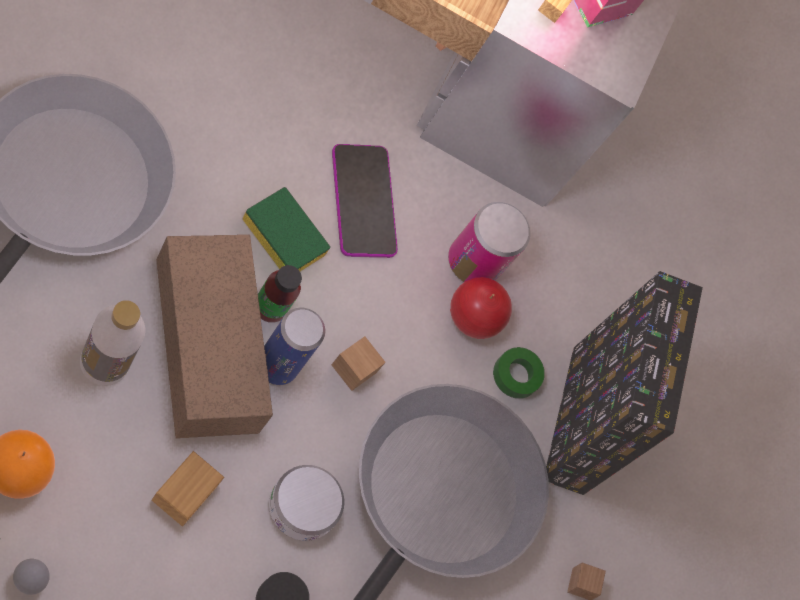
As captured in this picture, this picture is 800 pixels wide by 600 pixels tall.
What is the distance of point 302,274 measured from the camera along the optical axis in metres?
2.262

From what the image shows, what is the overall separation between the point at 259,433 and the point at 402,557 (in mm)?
227

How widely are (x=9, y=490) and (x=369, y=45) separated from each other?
785mm

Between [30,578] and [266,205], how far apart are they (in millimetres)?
551

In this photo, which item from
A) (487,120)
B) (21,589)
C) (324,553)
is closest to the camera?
(21,589)

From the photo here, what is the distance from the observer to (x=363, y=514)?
217.2 centimetres

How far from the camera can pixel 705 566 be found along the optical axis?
228.1 centimetres

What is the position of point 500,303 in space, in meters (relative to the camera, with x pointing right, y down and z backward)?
(0.124, 0.004, -2.250)

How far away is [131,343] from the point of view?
2029 mm

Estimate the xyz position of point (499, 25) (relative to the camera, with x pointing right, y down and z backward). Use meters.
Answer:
(0.117, -0.322, -2.131)

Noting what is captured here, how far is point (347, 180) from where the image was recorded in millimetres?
2319

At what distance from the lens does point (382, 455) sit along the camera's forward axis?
220.2 centimetres

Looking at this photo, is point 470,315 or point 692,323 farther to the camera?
point 470,315

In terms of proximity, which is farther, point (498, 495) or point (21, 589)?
point (498, 495)

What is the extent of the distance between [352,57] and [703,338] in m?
0.594

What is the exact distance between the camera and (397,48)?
242.3 centimetres

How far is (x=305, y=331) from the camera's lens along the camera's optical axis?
2088mm
